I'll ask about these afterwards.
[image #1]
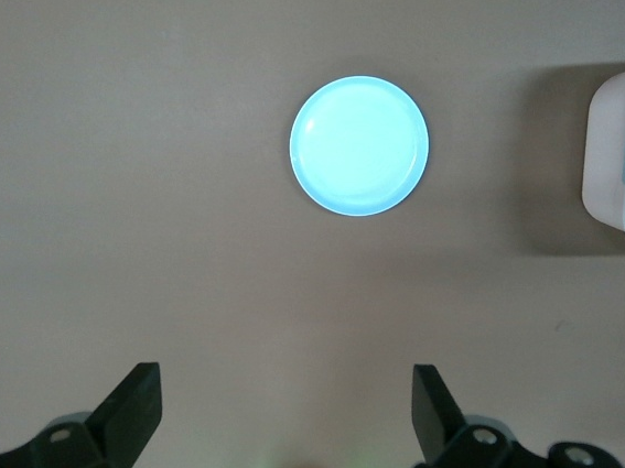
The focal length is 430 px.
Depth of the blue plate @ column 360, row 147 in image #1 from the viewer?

22.9 in

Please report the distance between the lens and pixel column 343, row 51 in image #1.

22.2 in

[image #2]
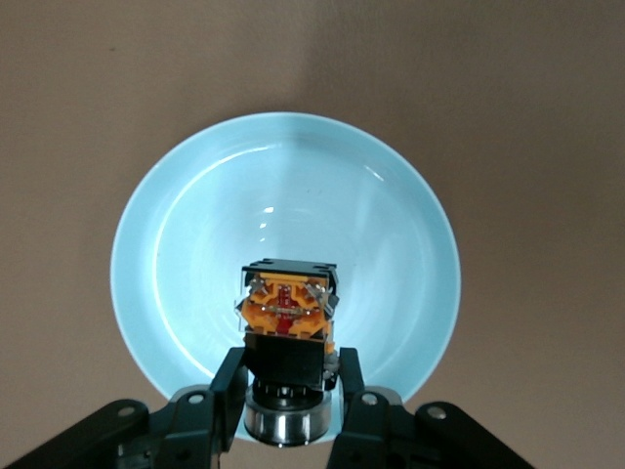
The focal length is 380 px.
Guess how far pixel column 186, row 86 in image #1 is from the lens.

23.0 in

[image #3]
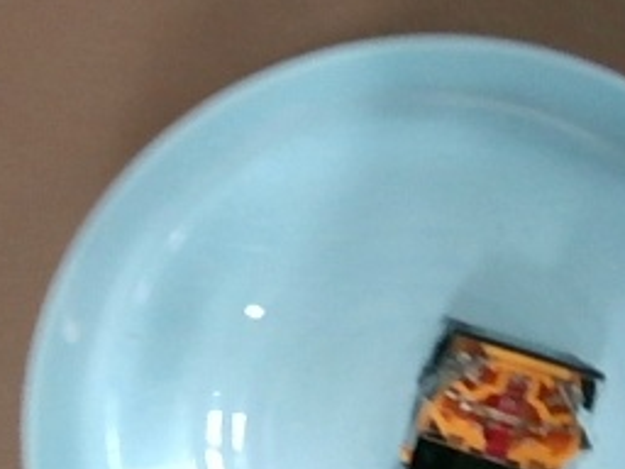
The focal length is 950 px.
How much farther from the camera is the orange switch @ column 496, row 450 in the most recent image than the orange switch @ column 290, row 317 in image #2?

2.6 in

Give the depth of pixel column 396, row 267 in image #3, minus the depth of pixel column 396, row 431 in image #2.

4.6 in

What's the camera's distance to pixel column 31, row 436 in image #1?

28.2 in

